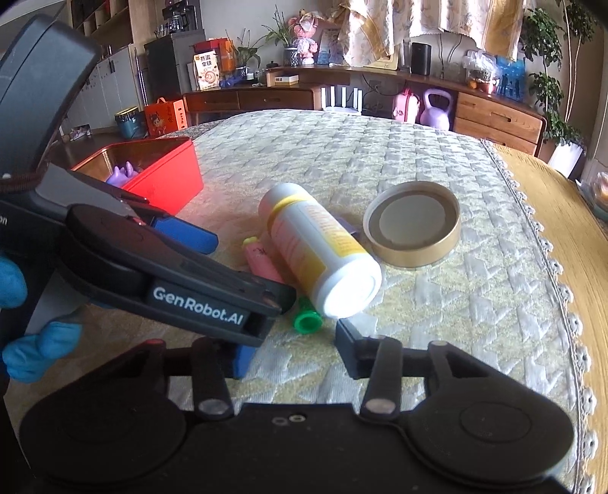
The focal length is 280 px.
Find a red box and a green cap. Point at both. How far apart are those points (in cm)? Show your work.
Red box: at (170, 181), depth: about 25.6 cm
Green cap: at (309, 321), depth: about 16.5 cm
Offset across the image: about 17.7 cm
Depth offset = 25.6 - 16.5 = 9.1 cm
Straight-line distance = sqrt(offset across the image^2 + depth offset^2) = sqrt(17.7^2 + 9.1^2) = 19.9 cm
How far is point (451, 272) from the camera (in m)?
0.197
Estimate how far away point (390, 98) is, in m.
1.557
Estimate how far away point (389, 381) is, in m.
0.067
